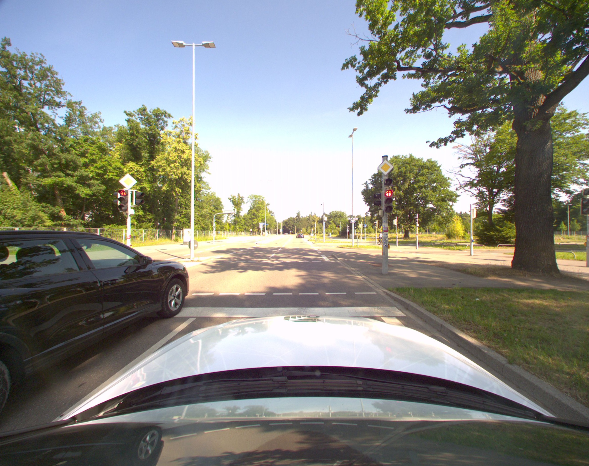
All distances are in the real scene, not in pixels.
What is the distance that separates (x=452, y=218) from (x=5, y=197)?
2491 inches

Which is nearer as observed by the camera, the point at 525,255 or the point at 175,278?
the point at 175,278

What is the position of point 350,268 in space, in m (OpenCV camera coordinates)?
(2.21, 1.53, 9.38)

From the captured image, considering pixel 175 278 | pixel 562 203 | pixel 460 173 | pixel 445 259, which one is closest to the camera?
pixel 175 278

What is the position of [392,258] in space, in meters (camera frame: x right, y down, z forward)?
(5.30, 1.50, 12.43)

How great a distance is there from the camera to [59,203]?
22.7m

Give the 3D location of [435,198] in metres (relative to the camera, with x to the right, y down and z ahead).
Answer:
(30.93, -7.42, 49.70)

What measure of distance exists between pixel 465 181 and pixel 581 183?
8.99 meters

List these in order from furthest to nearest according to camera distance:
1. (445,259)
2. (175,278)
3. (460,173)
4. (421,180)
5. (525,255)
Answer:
(421,180) > (460,173) > (445,259) > (525,255) > (175,278)

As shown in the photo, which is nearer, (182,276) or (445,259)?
(182,276)

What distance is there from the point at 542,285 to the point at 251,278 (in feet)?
27.1

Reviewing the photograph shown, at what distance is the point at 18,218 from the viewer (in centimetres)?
1846

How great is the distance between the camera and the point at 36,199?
74.6ft

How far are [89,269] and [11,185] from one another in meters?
32.7

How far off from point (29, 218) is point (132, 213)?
44.3 feet

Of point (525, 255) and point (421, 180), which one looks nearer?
point (525, 255)

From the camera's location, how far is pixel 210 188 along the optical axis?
54873 millimetres

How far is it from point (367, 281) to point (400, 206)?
56.2 meters

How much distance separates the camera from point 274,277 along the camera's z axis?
7.69 metres

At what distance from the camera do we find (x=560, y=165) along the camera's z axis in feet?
57.8

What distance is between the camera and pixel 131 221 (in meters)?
32.4

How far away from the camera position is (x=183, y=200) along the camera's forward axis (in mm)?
45859

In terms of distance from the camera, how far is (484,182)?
2386cm
